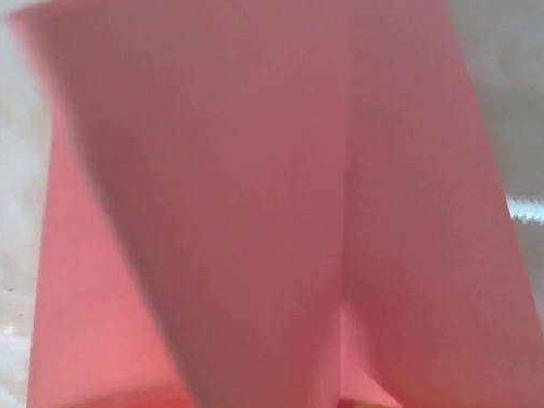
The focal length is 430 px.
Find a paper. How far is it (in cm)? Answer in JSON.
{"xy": [283, 155], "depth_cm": 9.2}
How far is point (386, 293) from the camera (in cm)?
9.8
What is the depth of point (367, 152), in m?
0.092
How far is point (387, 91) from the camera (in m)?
0.088
